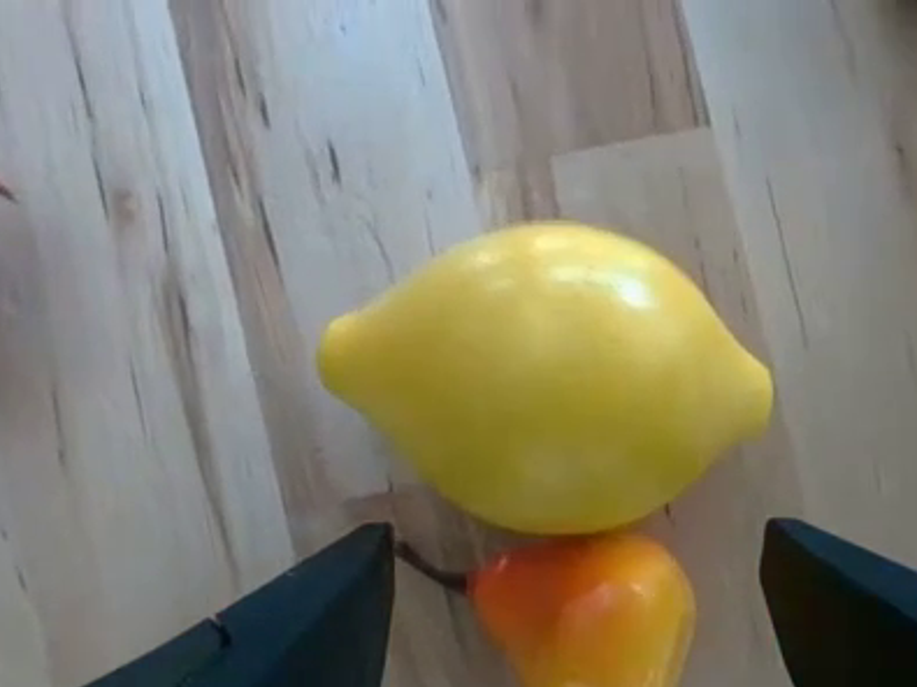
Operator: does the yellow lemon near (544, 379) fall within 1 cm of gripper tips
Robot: No.
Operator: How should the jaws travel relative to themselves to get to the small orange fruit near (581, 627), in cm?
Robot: Left: 0.2 cm, down: 1.0 cm and back: 0.5 cm.
